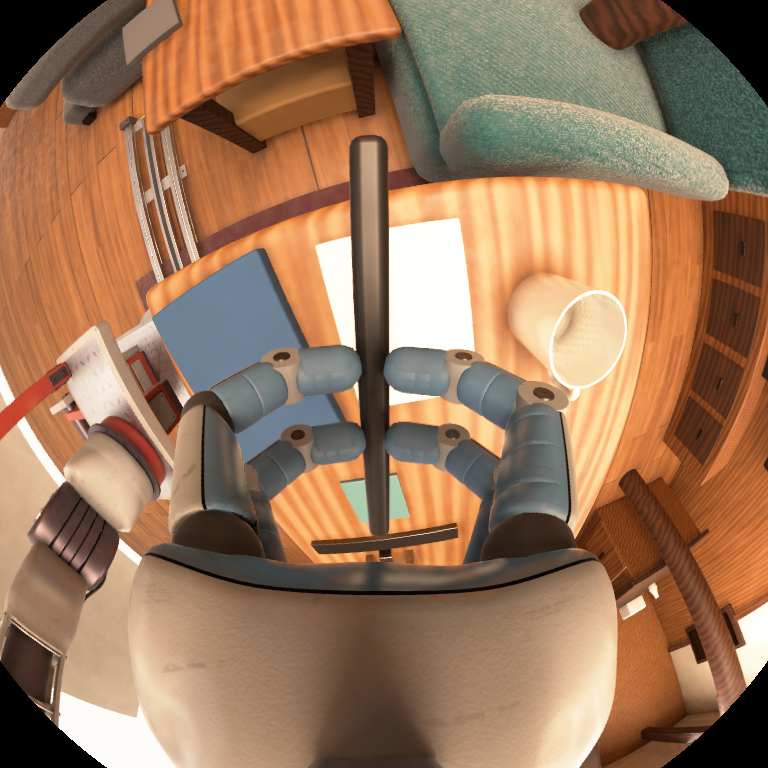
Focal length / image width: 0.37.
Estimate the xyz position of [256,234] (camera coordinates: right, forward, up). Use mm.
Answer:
(-150, 281, 176)

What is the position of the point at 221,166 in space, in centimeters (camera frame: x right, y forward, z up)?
(-61.2, 73.0, 81.9)

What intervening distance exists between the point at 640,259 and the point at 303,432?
49.2 centimetres

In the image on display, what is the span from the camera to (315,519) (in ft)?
1.737

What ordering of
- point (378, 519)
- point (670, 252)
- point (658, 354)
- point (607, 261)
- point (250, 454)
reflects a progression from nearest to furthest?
point (378, 519) < point (607, 261) < point (250, 454) < point (670, 252) < point (658, 354)

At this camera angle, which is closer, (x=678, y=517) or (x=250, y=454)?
(x=250, y=454)

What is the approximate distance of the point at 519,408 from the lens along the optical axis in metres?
0.076

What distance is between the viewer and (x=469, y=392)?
93 millimetres

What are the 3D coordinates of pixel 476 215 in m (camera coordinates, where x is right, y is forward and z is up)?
(0.103, 0.269, 0.188)

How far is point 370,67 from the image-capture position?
37.7cm

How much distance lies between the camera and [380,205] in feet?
0.279

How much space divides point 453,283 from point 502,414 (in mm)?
255

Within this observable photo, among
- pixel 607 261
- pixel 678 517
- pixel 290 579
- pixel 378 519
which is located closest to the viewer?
pixel 290 579

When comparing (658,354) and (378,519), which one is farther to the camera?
(658,354)

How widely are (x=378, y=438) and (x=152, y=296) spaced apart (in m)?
0.398

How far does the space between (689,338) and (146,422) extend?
2481 mm

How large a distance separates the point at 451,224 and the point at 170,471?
0.559 meters

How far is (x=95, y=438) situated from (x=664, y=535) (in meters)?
2.699

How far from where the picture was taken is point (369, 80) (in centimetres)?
44.1

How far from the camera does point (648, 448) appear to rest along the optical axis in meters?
1.517

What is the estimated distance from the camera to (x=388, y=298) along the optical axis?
104mm

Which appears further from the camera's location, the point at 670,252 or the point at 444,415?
the point at 670,252

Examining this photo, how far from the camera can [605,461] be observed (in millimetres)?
477
